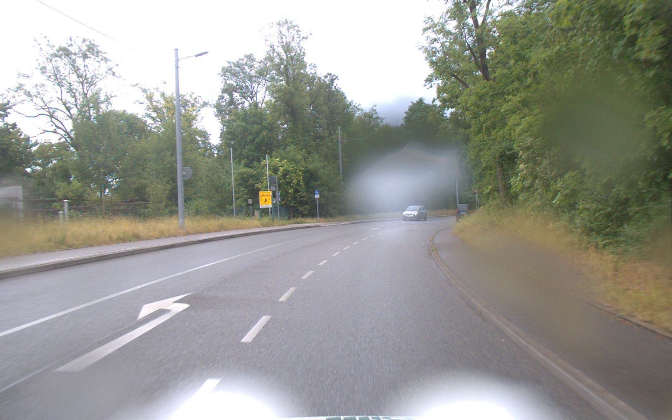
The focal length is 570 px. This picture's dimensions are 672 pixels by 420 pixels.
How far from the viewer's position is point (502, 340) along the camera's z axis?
6605 mm

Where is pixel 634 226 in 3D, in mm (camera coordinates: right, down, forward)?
(4533, 291, 8748)

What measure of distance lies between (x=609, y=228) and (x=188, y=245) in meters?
15.0

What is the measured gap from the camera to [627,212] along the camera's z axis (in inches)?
433

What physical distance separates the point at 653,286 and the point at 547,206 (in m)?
7.86

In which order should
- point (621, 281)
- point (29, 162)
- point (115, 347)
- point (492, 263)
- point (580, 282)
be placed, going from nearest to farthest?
point (115, 347) < point (621, 281) < point (580, 282) < point (492, 263) < point (29, 162)

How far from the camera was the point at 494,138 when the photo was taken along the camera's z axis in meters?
18.3

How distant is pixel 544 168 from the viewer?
556 inches

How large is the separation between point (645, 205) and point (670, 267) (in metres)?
3.03

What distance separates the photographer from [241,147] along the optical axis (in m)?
68.2

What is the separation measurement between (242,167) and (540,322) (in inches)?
2206

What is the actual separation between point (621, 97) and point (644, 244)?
2.65 meters

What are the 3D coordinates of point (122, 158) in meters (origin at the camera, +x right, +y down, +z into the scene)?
(-12.68, -2.68, 32.69)

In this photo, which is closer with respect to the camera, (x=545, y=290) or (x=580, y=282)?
(x=580, y=282)

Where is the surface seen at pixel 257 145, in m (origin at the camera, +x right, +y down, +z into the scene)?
(-9.92, -6.83, 66.37)

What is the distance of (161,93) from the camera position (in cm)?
7949

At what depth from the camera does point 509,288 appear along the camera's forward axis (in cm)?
978

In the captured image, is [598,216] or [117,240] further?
[117,240]

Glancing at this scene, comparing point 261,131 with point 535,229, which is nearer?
point 535,229

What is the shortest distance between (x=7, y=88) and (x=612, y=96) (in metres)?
69.7

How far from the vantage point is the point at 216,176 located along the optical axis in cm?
5898

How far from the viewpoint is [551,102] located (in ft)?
47.9

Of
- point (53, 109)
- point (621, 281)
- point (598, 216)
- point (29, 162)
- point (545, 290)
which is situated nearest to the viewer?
point (621, 281)
